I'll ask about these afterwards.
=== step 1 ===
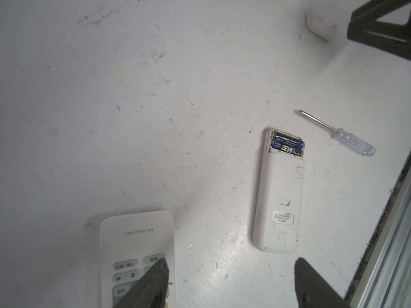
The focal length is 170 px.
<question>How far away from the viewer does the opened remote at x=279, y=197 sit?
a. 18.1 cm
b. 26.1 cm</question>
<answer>a</answer>
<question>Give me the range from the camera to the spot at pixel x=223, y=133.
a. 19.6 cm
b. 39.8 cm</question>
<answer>a</answer>
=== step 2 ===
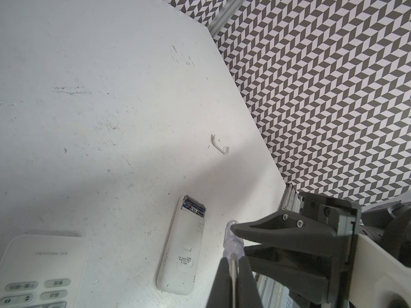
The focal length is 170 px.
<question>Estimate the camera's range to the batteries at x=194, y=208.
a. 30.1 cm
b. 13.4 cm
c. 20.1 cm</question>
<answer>a</answer>
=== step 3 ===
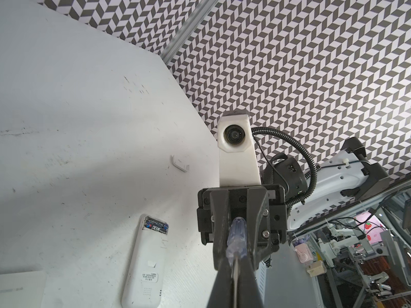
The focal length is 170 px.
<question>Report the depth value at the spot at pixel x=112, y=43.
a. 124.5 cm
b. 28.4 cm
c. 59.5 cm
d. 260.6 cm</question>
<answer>c</answer>
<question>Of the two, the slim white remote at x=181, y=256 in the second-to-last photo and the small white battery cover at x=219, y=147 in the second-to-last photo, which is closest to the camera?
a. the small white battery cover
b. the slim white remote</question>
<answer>b</answer>
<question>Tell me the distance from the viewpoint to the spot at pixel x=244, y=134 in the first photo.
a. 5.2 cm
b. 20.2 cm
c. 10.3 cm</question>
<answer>b</answer>
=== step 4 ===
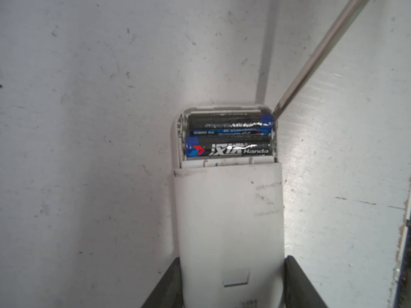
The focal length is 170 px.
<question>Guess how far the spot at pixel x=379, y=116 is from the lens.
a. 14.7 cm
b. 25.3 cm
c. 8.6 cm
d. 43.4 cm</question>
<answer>c</answer>
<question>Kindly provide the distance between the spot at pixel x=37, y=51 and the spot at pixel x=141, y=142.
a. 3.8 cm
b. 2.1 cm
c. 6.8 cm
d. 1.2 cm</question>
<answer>c</answer>
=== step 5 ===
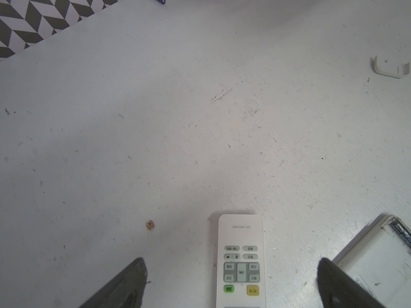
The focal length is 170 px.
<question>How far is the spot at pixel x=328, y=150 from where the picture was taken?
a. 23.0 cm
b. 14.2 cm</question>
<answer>a</answer>
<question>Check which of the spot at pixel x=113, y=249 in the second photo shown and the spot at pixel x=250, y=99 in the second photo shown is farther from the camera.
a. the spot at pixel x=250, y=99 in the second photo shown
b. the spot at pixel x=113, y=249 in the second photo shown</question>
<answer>a</answer>
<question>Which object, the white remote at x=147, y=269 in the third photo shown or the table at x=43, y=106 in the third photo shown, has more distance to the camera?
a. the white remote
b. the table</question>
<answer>b</answer>
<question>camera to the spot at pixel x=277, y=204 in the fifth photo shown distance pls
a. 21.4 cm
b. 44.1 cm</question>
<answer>a</answer>
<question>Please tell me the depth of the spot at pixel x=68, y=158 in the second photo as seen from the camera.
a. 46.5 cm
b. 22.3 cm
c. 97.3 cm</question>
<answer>b</answer>
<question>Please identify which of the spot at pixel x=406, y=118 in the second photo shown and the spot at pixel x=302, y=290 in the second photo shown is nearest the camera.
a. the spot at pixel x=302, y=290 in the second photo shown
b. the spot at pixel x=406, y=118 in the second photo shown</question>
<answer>a</answer>
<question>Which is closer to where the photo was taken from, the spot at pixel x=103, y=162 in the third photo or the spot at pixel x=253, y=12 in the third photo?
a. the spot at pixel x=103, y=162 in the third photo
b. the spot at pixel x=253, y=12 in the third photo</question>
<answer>a</answer>
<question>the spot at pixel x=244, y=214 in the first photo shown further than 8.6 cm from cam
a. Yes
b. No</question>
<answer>a</answer>
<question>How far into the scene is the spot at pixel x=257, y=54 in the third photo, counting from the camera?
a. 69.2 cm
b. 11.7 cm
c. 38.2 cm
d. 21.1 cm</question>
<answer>a</answer>
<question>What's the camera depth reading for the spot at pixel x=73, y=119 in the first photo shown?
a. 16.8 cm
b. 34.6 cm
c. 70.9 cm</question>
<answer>a</answer>
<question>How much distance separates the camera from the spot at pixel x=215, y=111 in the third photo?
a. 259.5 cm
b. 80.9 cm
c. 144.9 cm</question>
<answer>b</answer>
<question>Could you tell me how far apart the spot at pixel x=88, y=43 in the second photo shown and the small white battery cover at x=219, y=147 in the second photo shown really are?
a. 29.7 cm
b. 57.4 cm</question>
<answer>a</answer>
